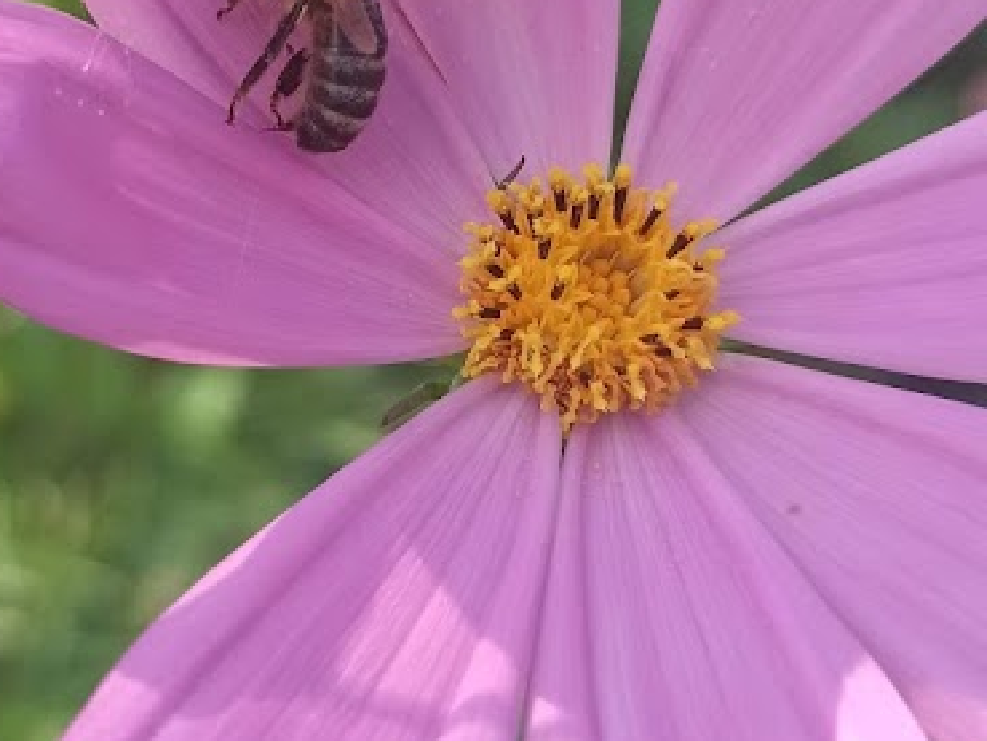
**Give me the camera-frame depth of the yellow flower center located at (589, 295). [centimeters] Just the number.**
17.3

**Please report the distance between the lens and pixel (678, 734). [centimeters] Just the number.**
15.5

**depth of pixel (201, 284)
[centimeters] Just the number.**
15.8

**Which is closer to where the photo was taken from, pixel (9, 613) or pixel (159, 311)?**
pixel (159, 311)

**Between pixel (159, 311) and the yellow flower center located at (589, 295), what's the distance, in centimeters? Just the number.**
2.9

